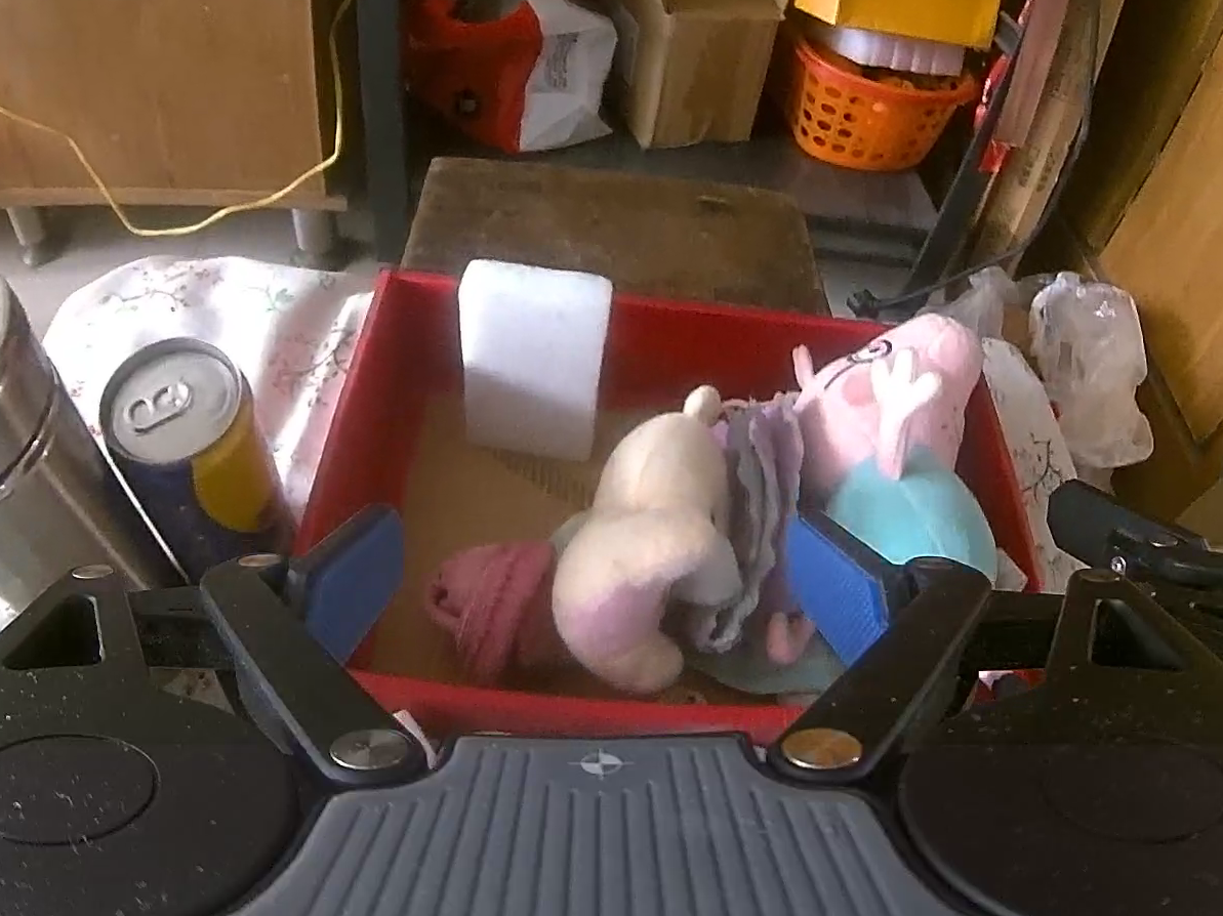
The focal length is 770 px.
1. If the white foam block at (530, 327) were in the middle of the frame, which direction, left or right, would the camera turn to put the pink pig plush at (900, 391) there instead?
right
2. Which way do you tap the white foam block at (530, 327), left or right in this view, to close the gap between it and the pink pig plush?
right
